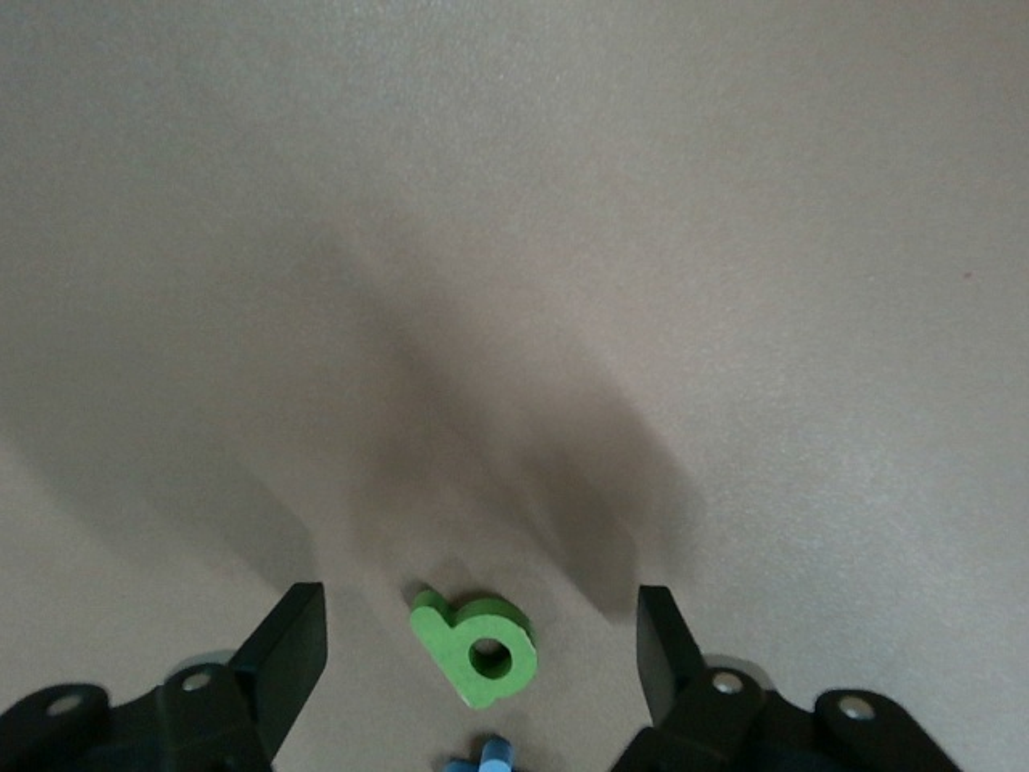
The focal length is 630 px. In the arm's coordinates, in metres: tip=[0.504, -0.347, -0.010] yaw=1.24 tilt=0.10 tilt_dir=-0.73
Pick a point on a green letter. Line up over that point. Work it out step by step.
Green letter: at (476, 647)
Spot straight below the gripper: (480, 628)
Offset right in the picture ≈ -0.001 m
Offset up in the picture ≈ -0.003 m
Picture right, in the arm's axes = (cos(yaw), sin(yaw)) = (cos(1.24), sin(1.24)) = (0.325, 0.946)
Picture up, in the arm's axes = (-sin(yaw), cos(yaw)) = (-0.946, 0.325)
Move = offset right · picture right + offset up · picture up = -0.001 · (0.325, 0.946) + (-0.003) · (-0.946, 0.325) = (0.003, -0.002) m
New position = tip + move = (0.504, -0.347) + (0.003, -0.002) = (0.507, -0.349) m
Length of the move = √(0.003² + (-0.002)²) = 0.004 m
Lined up before moving (within 0.02 m)? 0.004 < 0.02, so yes
